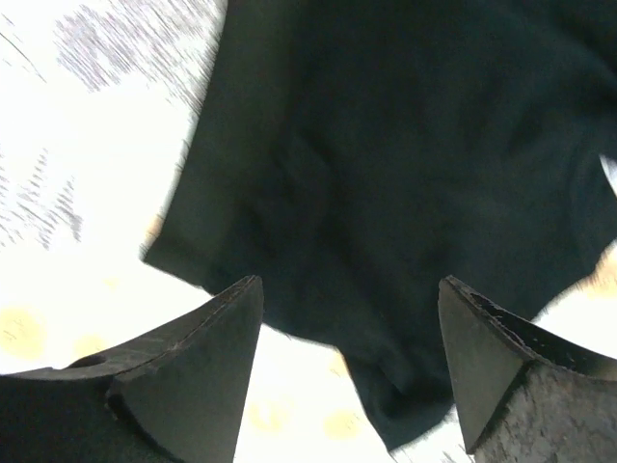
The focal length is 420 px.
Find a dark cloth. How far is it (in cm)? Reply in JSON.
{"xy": [469, 98], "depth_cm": 21.3}
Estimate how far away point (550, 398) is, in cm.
6.5
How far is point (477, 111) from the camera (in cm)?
21.3
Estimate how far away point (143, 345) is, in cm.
8.5
